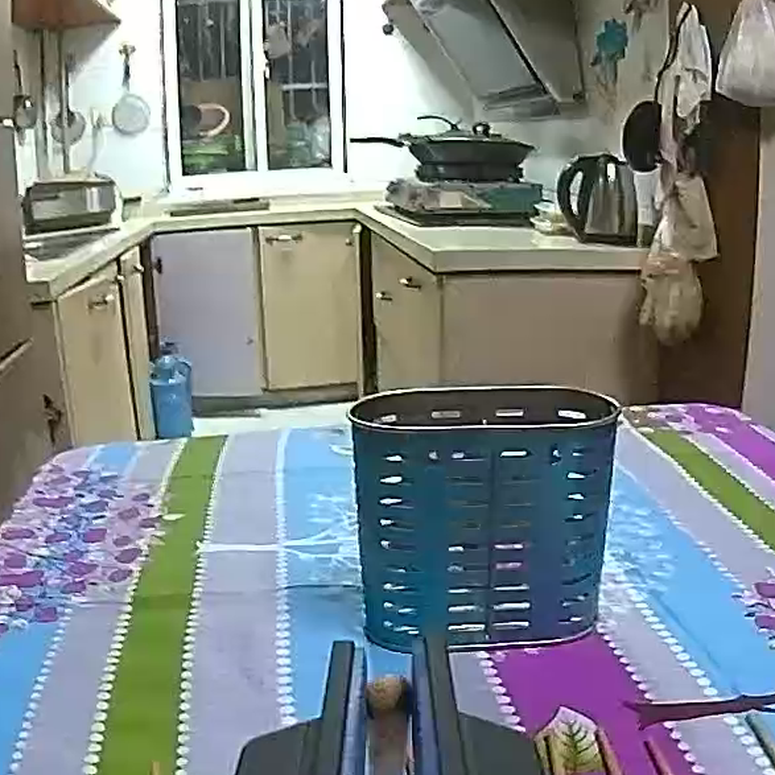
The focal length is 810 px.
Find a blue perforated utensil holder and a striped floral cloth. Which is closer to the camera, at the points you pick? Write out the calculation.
Blue perforated utensil holder: at (485, 490), depth ≈ 44.2 cm
Striped floral cloth: at (161, 604), depth ≈ 53.3 cm
Depths: 44.2 < 53.3
Closer: blue perforated utensil holder
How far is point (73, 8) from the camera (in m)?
2.47
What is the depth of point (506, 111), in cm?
257.3
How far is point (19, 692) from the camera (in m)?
0.44
